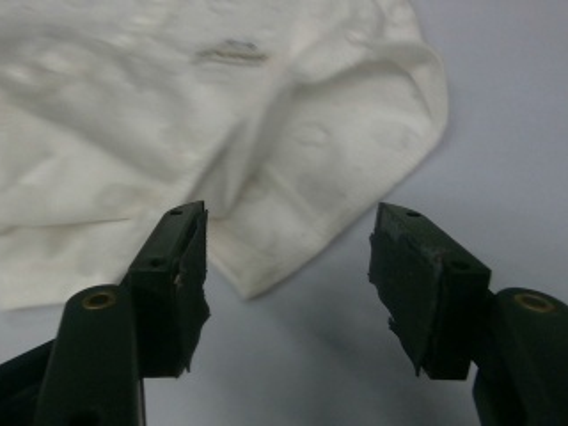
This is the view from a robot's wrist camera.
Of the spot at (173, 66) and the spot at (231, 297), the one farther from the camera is the spot at (173, 66).
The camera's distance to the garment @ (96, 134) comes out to 13.9 cm.
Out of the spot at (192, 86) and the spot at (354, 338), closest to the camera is the spot at (354, 338).
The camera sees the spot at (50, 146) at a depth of 13.0 cm.
